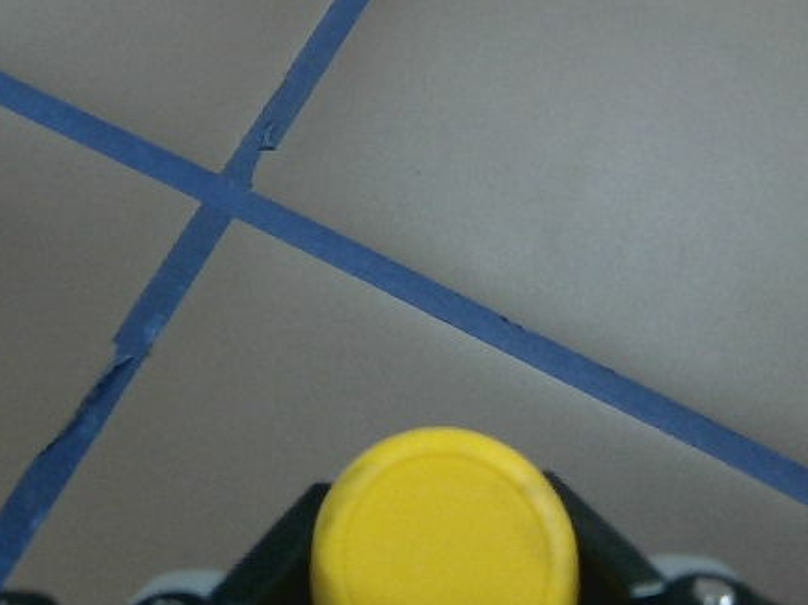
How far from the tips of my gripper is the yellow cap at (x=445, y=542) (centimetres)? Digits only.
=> 4.6
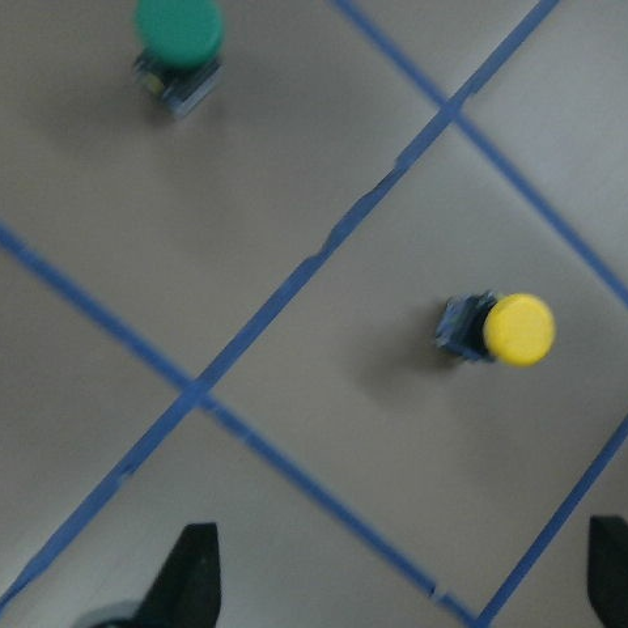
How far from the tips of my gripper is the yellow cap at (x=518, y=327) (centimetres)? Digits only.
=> 16.8
